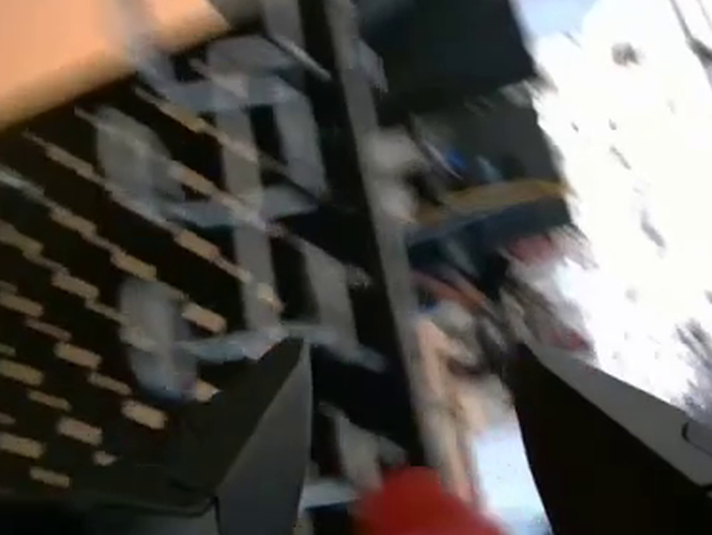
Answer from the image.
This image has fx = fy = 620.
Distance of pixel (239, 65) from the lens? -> approx. 8.4 in
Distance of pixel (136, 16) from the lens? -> approx. 38.5 in
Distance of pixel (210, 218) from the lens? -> approx. 8.0 in
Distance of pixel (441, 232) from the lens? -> approx. 101.0 in
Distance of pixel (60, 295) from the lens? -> approx. 8.5 in
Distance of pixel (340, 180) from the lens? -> approx. 7.5 in
